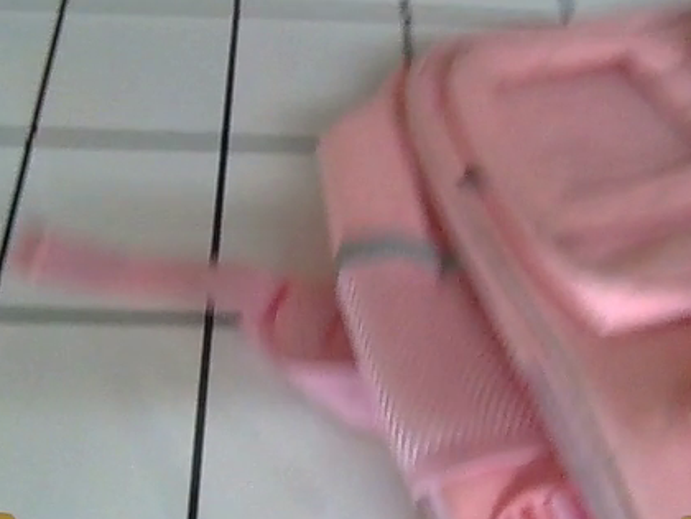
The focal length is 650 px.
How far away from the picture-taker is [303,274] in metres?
0.307

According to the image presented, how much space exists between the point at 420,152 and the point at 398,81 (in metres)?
0.058

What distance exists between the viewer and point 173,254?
0.308 m

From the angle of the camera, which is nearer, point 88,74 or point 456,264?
point 456,264

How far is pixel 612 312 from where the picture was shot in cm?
22.8

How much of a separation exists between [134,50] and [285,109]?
0.308 ft

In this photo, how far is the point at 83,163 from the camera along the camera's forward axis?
12.99 inches

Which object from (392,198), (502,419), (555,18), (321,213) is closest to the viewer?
(502,419)

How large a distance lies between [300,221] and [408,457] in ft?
0.462

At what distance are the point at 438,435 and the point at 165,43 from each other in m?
0.271

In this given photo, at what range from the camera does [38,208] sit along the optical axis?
316 millimetres

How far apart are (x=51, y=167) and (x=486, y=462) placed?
252 millimetres

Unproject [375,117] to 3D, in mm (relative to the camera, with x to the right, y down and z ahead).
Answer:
(14, -63, 300)

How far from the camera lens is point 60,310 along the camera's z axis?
291 millimetres

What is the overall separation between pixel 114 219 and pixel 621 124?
0.235m

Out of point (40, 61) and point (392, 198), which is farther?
point (40, 61)

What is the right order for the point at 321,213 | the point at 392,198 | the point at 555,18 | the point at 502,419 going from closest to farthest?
the point at 502,419
the point at 392,198
the point at 321,213
the point at 555,18

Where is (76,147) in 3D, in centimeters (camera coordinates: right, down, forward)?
(-13.7, -5.7, 33.5)

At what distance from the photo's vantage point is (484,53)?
30.8 centimetres

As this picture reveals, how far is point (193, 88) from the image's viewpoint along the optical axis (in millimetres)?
358

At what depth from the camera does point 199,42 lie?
0.375m

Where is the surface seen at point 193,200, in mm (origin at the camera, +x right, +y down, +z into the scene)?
(-75, -29, 324)

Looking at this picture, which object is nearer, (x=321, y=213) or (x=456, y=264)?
(x=456, y=264)
